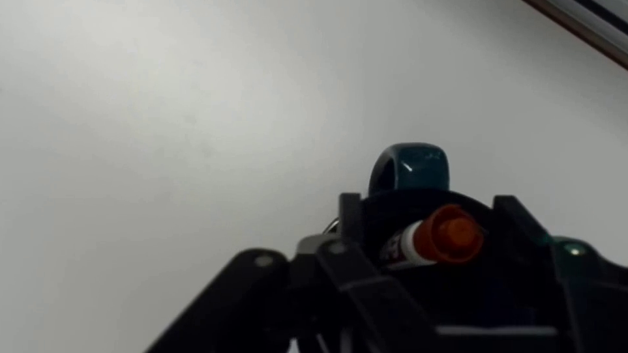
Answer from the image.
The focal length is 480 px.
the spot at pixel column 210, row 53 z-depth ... 304 millimeters
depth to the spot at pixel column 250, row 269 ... 115 millimeters
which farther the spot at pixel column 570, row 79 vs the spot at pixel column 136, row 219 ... the spot at pixel column 570, row 79
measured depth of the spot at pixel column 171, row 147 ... 286 millimeters
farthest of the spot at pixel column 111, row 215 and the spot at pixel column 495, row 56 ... the spot at pixel column 495, row 56
